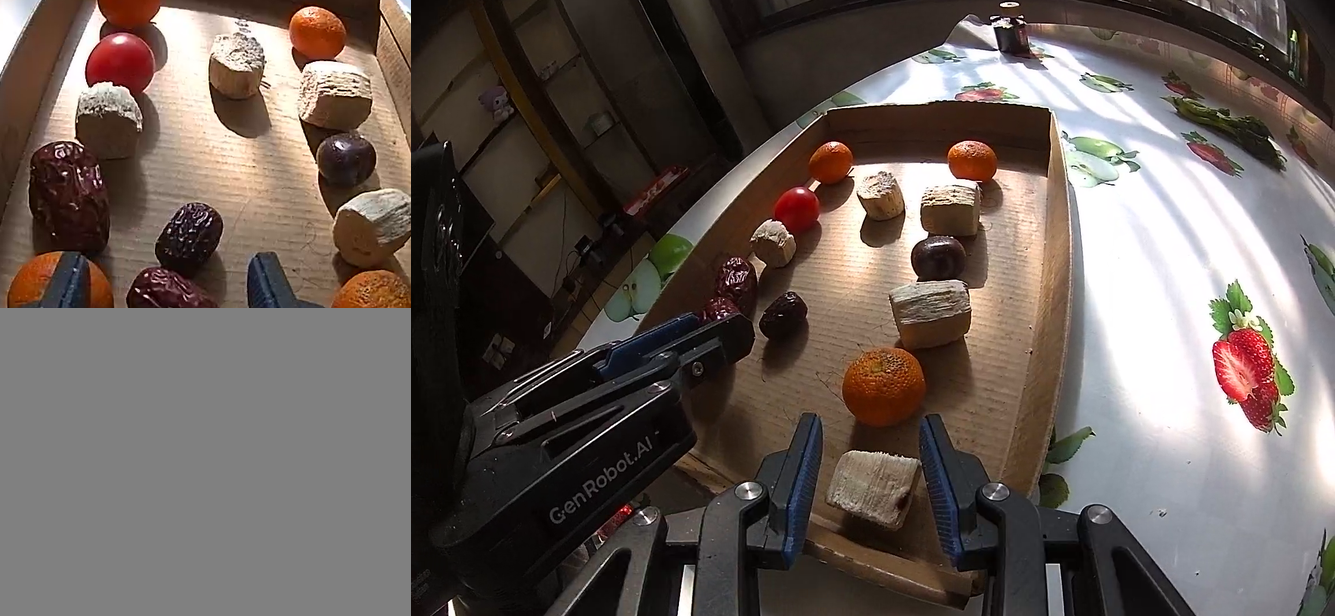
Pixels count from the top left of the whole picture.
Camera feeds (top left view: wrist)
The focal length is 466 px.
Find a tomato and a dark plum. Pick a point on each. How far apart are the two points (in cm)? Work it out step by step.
Tomato: pixel (120, 63), depth ≈ 19.6 cm
Dark plum: pixel (346, 158), depth ≈ 18.8 cm
Offset across the image ≈ 10.5 cm
Depth offset = 19.6 - 18.8 = 0.8 cm
Straight-line distance = √(offset across the image² + depth offset²) = √(10.5² + 0.8²) = 10.5 cm
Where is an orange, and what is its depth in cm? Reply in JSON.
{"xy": [32, 277], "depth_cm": 13.4}
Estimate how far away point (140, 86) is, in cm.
20.3
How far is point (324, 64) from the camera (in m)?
0.212
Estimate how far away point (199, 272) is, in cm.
16.5
